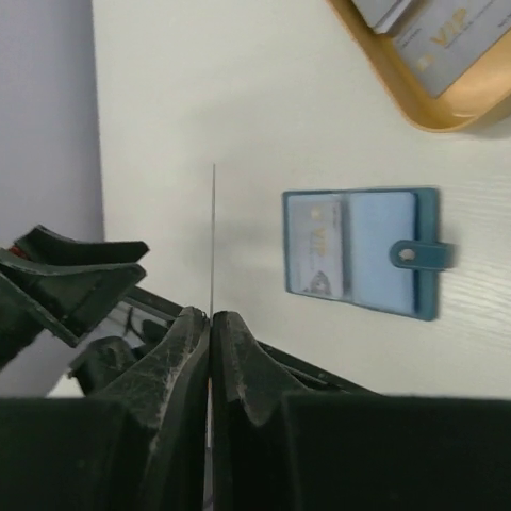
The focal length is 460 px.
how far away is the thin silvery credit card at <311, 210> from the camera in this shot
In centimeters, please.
43 centimeters.

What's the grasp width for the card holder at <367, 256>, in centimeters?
10 centimeters.

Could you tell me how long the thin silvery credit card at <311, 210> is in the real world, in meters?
0.09 meters.

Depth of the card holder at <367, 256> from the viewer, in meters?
0.39 meters.

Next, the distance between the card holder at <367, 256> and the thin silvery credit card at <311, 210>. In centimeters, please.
7 centimeters.

